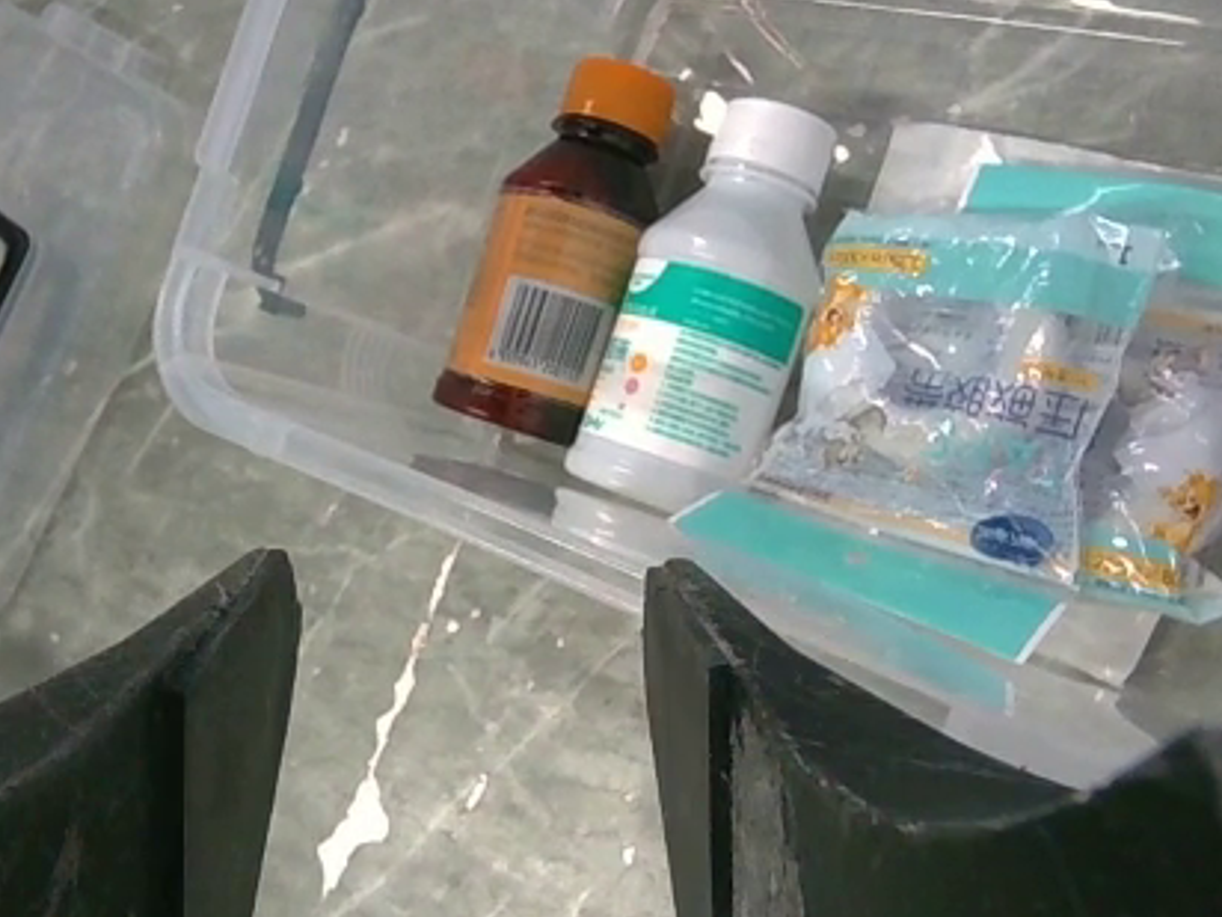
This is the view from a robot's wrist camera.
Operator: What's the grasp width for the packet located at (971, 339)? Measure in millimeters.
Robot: 63 millimeters.
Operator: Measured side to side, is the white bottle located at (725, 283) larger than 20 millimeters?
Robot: Yes.
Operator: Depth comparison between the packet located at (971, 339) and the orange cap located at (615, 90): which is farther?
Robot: The orange cap.
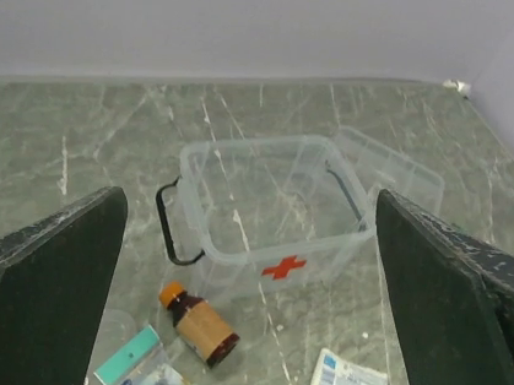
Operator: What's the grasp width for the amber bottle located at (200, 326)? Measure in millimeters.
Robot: 42 millimeters.
